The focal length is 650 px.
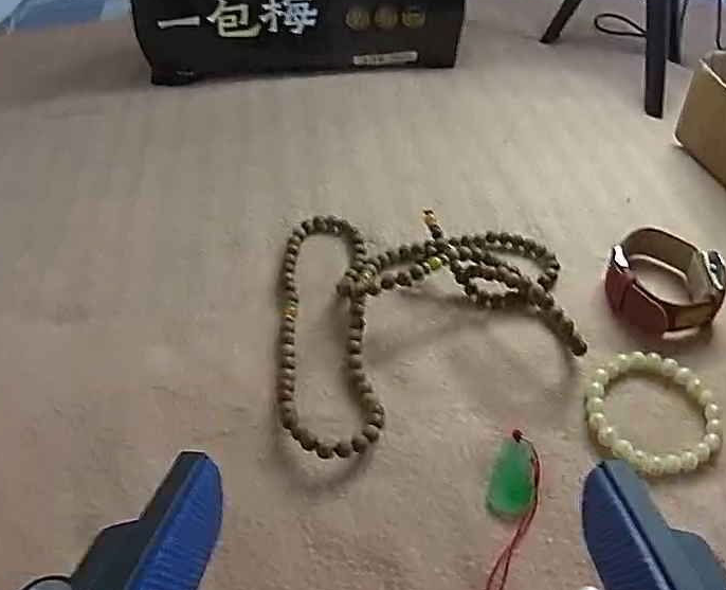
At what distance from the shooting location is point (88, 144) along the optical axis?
15.46 inches

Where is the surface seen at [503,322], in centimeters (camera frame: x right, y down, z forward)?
(6.2, 1.2, 28.7)

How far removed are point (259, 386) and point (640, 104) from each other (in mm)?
357

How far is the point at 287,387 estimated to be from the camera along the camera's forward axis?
0.256 metres

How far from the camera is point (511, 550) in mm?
211

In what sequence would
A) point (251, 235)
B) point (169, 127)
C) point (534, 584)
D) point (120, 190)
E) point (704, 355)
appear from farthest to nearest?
point (169, 127) → point (120, 190) → point (251, 235) → point (704, 355) → point (534, 584)

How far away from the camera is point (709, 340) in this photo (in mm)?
276

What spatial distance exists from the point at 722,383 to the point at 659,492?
0.226 ft

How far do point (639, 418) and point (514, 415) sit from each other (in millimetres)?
53

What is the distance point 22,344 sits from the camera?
0.900 feet

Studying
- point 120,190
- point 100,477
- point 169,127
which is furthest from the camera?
point 169,127

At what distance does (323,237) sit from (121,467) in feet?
0.496

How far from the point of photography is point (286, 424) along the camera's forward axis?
0.785ft

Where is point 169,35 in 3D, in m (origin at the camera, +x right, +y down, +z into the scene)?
(-0.138, -0.183, 0.422)

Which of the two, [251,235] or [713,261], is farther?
[251,235]

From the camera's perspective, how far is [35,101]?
0.439 m

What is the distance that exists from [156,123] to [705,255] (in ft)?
1.119

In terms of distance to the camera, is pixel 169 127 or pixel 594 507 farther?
pixel 169 127

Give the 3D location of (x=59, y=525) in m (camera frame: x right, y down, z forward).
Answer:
(-0.114, 0.086, 0.214)

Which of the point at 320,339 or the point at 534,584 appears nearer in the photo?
the point at 534,584

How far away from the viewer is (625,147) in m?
0.392

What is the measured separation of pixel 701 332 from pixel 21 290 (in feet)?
1.095

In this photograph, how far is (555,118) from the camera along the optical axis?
1.362 feet
